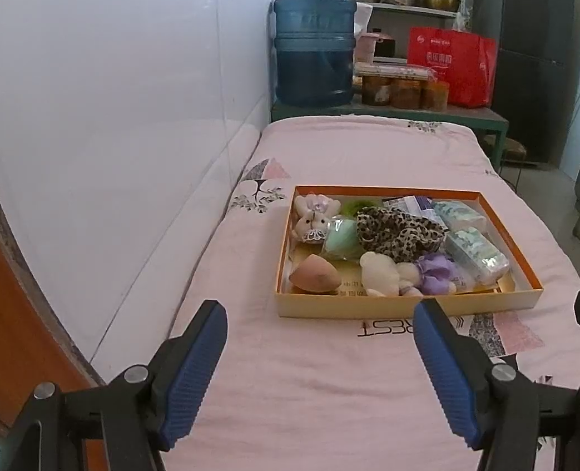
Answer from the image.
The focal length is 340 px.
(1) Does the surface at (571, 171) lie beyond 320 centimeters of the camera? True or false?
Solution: false
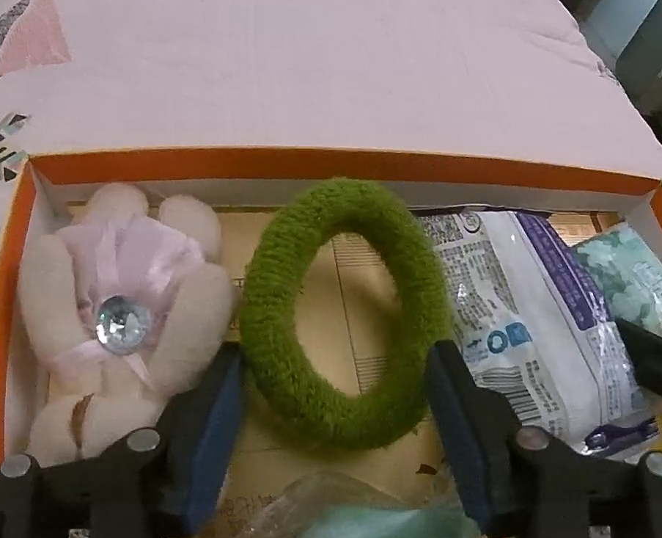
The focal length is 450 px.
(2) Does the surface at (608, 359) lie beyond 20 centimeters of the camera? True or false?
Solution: false
